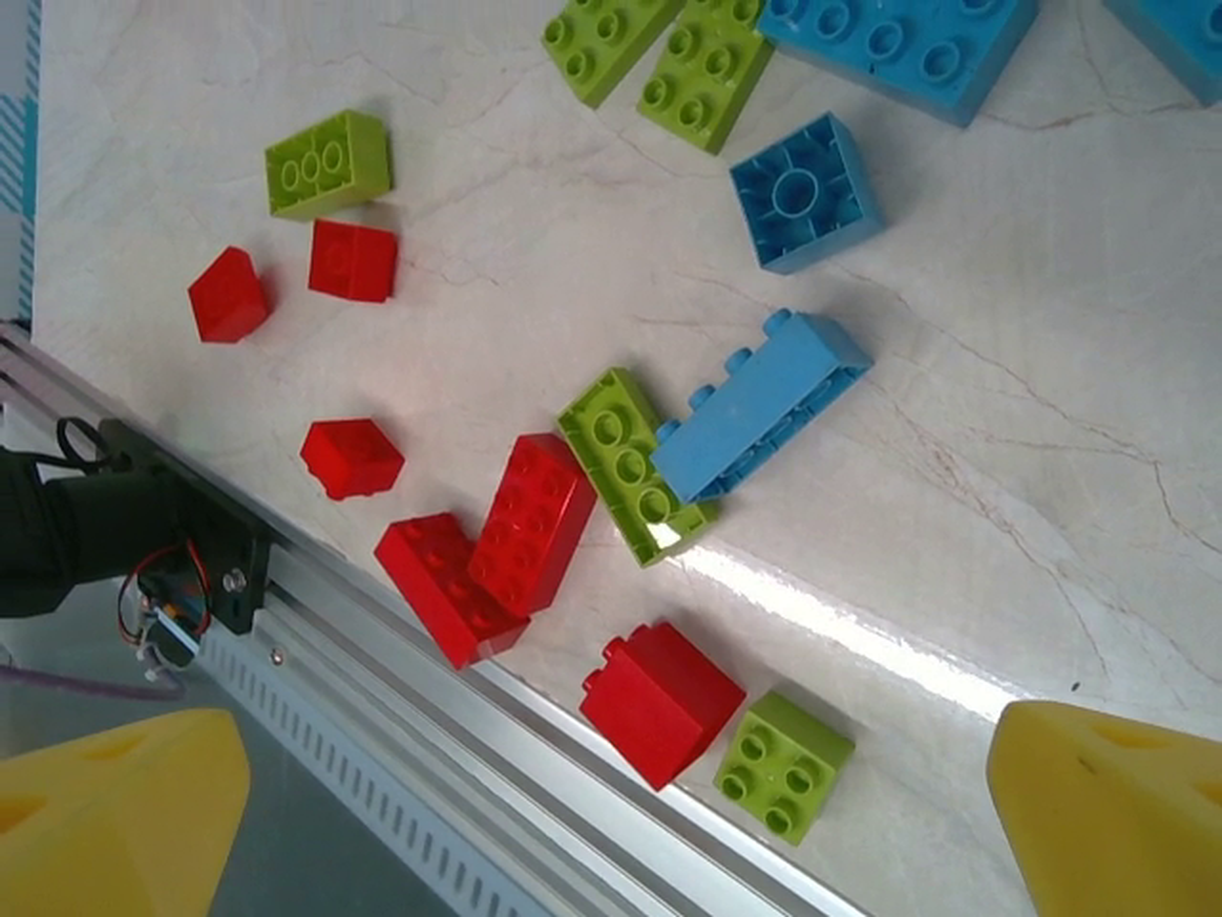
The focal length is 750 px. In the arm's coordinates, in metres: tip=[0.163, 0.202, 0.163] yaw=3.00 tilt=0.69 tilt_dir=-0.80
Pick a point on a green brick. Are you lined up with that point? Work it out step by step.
Green brick: at (785, 765)
Going straight down, the gripper lands at: (901, 550)
Gap right in the picture ≈ -0.029 m
Gap up in the picture ≈ -0.066 m
Picture right, in the arm's axes = (cos(yaw), sin(yaw)) = (cos(3.00), sin(3.00)) = (-0.990, 0.141)
Picture up, in the arm's axes = (-sin(yaw), cos(yaw)) = (-0.141, -0.990)
Move = gap right · picture right + gap up · picture up = -0.029 · (-0.990, 0.141) + (-0.066) · (-0.141, -0.990) = (0.038, 0.061) m
Goal = tip + move = (0.163, 0.202) + (0.038, 0.061) = (0.201, 0.263) m
Length of the move = √(0.038² + 0.061²) = 0.072 m
Lined up (within 0.02 m)? 0.072 ≥ 0.02, so no
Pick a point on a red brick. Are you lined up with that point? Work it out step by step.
Red brick: at (659, 702)
Going straight down, the gripper lands at: (901, 550)
Gap right in the picture ≈ -0.067 m
Gap up in the picture ≈ -0.049 m
Picture right, in the arm's axes = (cos(yaw), sin(yaw)) = (cos(3.00), sin(3.00)) = (-0.990, 0.141)
Picture up, in the arm's axes = (-sin(yaw), cos(yaw)) = (-0.141, -0.990)
Move = gap right · picture right + gap up · picture up = -0.067 · (-0.990, 0.141) + (-0.049) · (-0.141, -0.990) = (0.073, 0.039) m
Goal = tip + move = (0.163, 0.202) + (0.073, 0.039) = (0.236, 0.241) m
Length of the move = √(0.073² + 0.039²) = 0.083 m
Lined up (within 0.02 m)? 0.083 ≥ 0.02, so no
